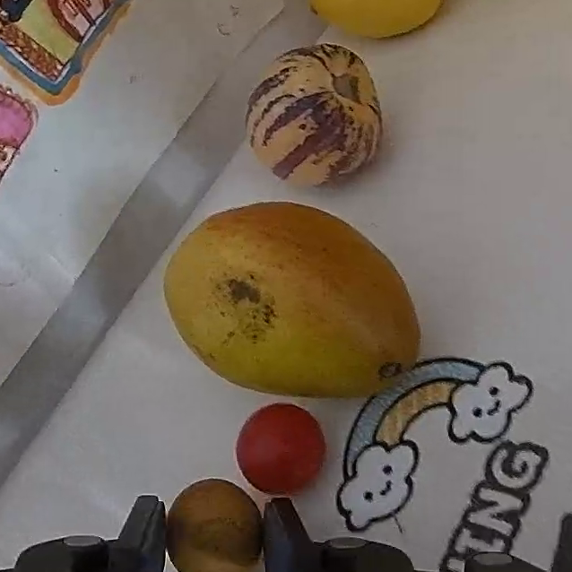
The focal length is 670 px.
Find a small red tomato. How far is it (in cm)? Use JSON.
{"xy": [283, 442], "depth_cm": 16.8}
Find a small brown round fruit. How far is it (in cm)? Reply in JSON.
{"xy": [213, 519], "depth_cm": 13.6}
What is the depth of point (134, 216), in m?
0.26
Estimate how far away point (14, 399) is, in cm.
24.1
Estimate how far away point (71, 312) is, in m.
0.25
